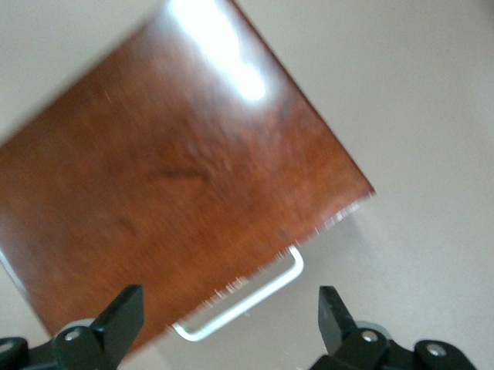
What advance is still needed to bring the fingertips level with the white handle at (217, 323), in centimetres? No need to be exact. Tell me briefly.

The axial distance from the jaws to the white handle at (217, 323) is 16 centimetres.

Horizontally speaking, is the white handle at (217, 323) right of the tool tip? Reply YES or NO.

NO.

